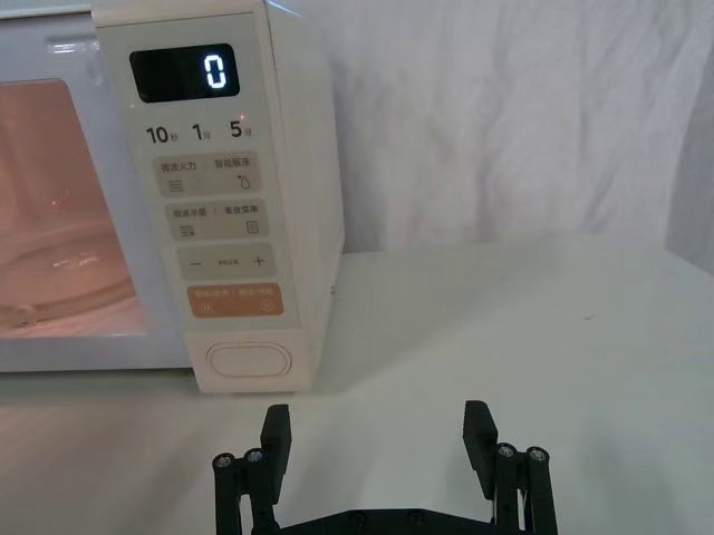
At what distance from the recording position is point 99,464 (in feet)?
0.89

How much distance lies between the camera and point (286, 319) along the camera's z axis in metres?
0.28

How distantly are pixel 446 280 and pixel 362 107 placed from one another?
0.807 ft

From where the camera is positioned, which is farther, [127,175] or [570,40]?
[570,40]

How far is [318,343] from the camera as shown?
32.2 cm

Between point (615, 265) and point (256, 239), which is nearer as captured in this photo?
point (256, 239)

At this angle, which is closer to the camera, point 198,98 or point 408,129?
point 198,98

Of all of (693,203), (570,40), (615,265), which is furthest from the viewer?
(693,203)

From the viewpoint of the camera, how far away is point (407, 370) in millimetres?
336

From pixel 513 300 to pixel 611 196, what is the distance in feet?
0.99

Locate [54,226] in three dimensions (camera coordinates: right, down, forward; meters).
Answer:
(-0.363, -0.052, 0.523)

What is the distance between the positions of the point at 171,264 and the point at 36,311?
0.589ft

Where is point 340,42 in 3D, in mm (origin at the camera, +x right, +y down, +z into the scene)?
(-18, -269, 517)

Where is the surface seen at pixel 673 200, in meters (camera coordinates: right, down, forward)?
(0.438, -0.097, 0.602)

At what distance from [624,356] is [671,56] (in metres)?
0.42

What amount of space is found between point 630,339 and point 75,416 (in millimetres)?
425

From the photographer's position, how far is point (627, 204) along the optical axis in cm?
60.5

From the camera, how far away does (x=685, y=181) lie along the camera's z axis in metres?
0.59

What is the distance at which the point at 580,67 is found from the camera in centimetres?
53.2

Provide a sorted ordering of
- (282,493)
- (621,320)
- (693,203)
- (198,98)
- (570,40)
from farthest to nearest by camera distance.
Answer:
(693,203), (570,40), (621,320), (282,493), (198,98)

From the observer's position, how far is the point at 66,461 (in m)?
0.28

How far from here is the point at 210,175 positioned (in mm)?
237

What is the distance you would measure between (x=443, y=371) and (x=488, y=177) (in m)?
0.34
